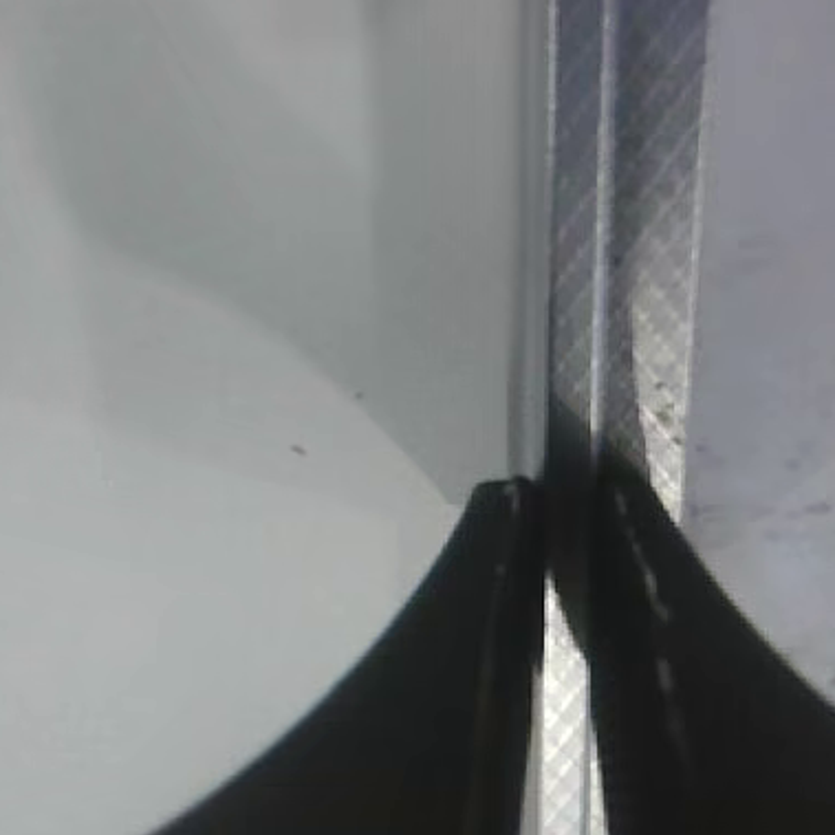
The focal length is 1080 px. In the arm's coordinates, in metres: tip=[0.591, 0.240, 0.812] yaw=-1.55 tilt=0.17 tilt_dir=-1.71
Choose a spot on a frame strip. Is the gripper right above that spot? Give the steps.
Frame strip: at (613, 115)
Spot straight below the gripper: (551, 532)
Gap right in the image ~ 0.005 m
Gap up in the image ~ 0.051 m
Image right, in the arm's axes = (cos(yaw), sin(yaw)) = (cos(-1.55), sin(-1.55)) = (0.021, -1.000)
Image up, in the arm's axes = (-sin(yaw), cos(yaw)) = (1.000, 0.021)
Move = gap right * image right + gap up * image up = 0.005 * (0.021, -1.000) + 0.051 * (1.000, 0.021) = (0.051, -0.004) m
New position = tip + move = (0.591, 0.240) + (0.051, -0.004) = (0.642, 0.236) m
Distance to move = sqrt(0.051**2 + (-0.004)**2) = 0.051 m
Lined up (within 0.02 m)? 0.051 >= 0.02, so no
